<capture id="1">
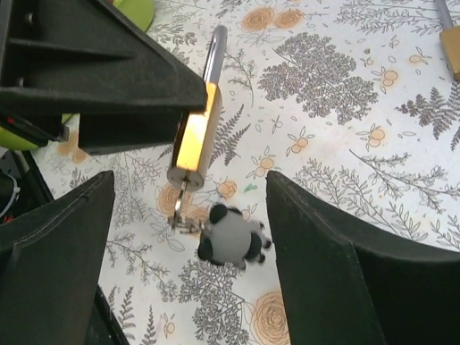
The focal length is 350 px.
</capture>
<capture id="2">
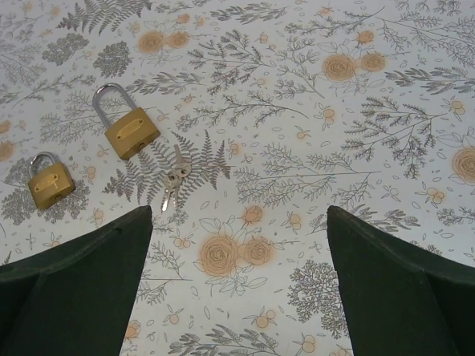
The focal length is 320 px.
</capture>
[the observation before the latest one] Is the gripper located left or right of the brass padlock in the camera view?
left
